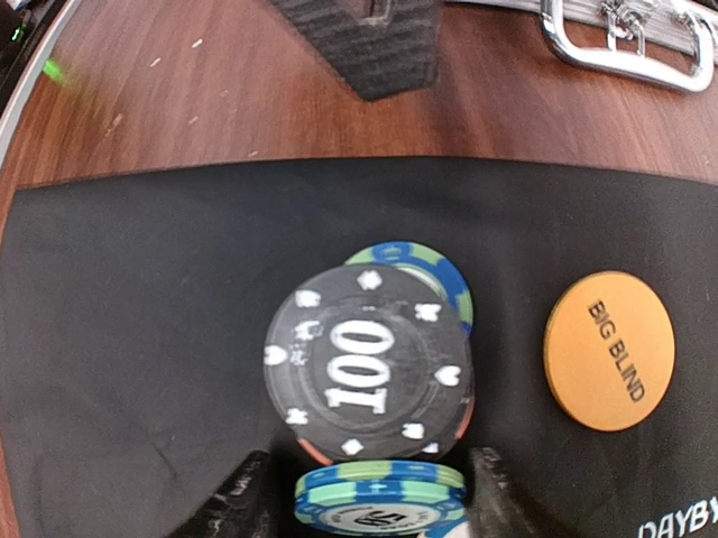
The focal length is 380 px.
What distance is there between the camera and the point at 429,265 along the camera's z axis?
0.102m

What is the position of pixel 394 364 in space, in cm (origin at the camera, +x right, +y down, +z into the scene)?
(0.5, 1.8, 6.7)

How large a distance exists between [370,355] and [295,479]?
2.12 inches

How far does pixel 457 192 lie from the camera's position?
0.112m

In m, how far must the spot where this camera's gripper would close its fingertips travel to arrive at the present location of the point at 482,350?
0.045

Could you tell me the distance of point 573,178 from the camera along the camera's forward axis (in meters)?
0.113

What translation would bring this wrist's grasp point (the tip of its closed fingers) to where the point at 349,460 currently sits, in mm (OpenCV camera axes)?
(-4, -17, -25)

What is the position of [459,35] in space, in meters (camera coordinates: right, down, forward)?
(0.041, -0.099, 0.140)

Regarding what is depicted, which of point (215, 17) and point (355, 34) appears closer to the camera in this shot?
point (355, 34)

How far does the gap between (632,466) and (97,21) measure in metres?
0.342

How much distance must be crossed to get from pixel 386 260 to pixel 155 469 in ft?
0.311

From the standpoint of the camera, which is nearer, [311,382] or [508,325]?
[311,382]

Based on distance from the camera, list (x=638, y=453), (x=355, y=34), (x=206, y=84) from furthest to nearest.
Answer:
1. (x=206, y=84)
2. (x=638, y=453)
3. (x=355, y=34)

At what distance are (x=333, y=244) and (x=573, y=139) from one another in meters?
0.098

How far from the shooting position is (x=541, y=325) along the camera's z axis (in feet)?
0.333

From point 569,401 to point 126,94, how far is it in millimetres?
211

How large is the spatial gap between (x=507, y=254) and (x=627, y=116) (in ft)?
0.310

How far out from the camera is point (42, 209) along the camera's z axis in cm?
10.6

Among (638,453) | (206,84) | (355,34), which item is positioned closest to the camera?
(355,34)

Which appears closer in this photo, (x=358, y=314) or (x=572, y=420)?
(x=358, y=314)

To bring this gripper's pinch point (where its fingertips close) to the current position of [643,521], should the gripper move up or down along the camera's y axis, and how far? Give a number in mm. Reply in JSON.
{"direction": "down", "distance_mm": 30}

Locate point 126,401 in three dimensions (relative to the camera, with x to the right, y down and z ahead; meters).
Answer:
(-0.074, 0.043, 0.098)

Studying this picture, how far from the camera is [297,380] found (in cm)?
6.8

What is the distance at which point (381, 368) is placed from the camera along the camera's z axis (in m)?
0.067

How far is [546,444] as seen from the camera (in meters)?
0.092

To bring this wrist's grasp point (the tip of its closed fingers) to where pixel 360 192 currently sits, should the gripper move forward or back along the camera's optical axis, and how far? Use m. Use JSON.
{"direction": "forward", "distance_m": 0.019}

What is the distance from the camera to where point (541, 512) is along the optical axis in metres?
0.058
